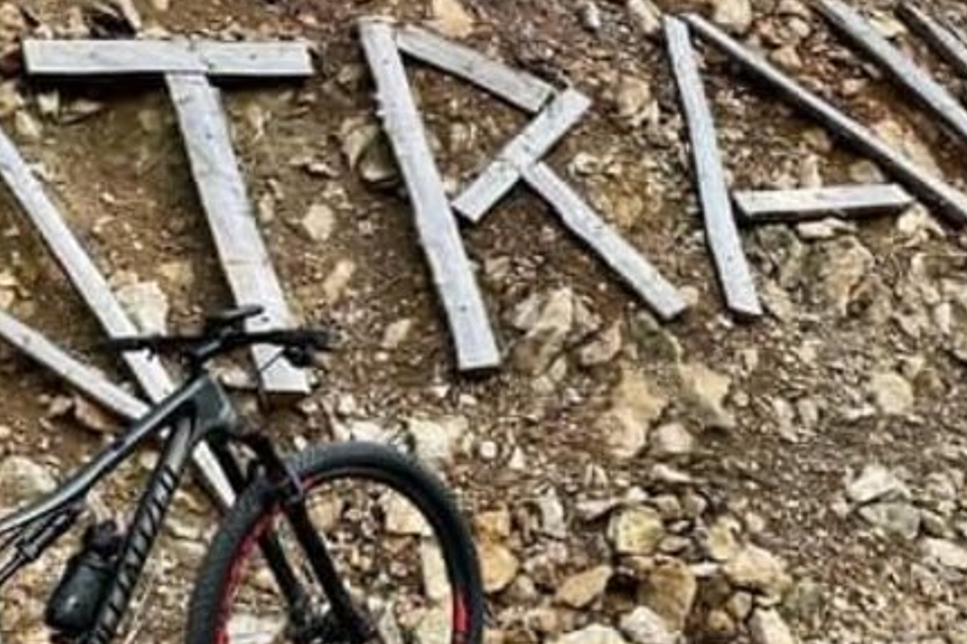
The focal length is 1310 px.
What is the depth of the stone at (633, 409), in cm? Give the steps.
Edges: (648, 377), (609, 455)
True size: about 31.8 cm
Size in pixels = sqrt((648 - 609)^2 + (455 - 377)^2) = 87 px
Distance = focal length * true size / size in pixels = 1310 * 31.8 / 87 = 478.8 cm
